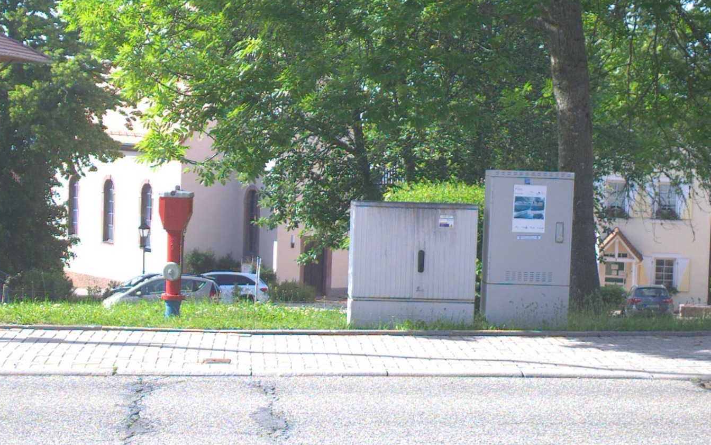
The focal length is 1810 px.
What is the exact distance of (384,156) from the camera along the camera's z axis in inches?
1069

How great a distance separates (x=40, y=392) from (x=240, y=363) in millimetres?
1972

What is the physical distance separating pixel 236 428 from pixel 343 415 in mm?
884

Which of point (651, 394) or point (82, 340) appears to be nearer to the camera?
point (651, 394)

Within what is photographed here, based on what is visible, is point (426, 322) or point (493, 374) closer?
point (493, 374)

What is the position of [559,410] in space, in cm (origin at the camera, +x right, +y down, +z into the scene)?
(134, 122, 1193)

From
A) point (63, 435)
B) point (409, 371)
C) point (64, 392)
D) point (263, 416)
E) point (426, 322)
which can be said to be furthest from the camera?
point (426, 322)

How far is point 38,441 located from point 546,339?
644cm

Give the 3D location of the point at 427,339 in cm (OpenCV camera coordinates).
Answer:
(62, 99, 1551)

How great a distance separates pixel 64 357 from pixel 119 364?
50 centimetres

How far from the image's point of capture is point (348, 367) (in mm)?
13716

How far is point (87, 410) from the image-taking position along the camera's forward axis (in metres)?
11.4

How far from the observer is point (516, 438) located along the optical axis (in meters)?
10.7

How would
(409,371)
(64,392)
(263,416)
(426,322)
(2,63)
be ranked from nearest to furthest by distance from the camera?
(263,416)
(64,392)
(409,371)
(426,322)
(2,63)

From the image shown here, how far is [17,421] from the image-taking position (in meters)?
11.0

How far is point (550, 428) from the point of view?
11152 millimetres

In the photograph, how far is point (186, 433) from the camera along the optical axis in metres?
10.7

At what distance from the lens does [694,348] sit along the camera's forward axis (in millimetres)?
15350

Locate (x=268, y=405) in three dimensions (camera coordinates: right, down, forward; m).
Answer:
(-0.57, 1.19, 11.86)

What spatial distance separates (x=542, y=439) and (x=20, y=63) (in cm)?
6967

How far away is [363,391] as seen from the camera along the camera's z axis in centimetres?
1273

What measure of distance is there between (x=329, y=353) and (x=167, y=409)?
3056mm

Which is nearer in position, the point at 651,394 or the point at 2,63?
the point at 651,394
